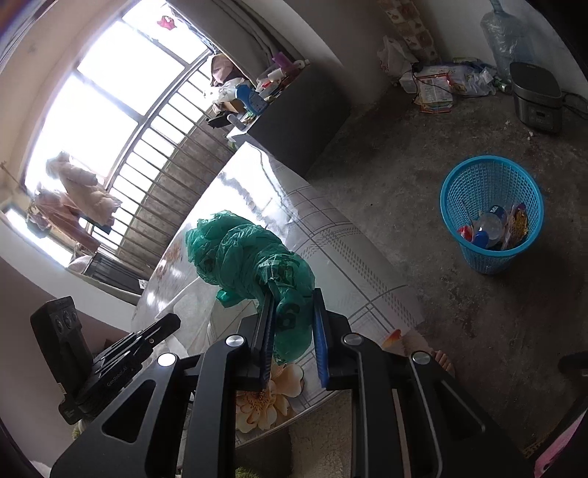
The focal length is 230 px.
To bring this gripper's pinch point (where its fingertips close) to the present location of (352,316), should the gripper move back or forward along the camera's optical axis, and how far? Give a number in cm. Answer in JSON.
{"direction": "forward", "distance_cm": 3.5}

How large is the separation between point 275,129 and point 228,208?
766 millimetres

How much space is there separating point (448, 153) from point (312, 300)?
871 mm

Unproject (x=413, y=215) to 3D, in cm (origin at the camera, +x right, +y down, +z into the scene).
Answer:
(40.0, -9.2, 66.9)

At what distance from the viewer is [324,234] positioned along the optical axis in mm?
234

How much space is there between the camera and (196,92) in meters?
1.767

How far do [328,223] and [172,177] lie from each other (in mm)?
2381

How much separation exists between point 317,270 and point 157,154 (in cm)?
240.8

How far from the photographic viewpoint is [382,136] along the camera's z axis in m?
0.934

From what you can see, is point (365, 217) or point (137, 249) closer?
point (365, 217)

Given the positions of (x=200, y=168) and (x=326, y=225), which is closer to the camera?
(x=326, y=225)

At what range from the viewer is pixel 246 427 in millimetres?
165

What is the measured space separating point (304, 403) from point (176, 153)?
8.085 feet

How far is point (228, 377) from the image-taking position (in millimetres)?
60

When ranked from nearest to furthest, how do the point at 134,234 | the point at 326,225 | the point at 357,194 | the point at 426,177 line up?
the point at 326,225
the point at 426,177
the point at 357,194
the point at 134,234

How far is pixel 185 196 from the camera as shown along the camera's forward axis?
2.274 meters

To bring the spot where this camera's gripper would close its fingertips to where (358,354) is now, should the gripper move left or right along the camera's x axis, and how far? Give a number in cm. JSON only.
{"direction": "right", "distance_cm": 2.2}

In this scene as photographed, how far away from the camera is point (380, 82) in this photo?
1.014m

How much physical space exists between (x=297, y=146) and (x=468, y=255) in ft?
3.117

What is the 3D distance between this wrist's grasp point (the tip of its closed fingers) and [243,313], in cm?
13.9

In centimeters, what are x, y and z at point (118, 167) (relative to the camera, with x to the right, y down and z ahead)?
(-180.5, -78.7, 174.7)

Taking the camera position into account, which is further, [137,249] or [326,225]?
[137,249]

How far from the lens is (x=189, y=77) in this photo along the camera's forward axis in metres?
1.646

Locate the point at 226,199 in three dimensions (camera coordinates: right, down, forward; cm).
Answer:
(-13.2, -8.8, 44.1)

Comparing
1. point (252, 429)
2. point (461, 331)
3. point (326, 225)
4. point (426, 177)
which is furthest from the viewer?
point (426, 177)

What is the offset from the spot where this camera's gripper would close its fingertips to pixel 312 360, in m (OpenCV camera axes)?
(0.015, 0.058, 0.035)

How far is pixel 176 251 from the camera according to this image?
529mm
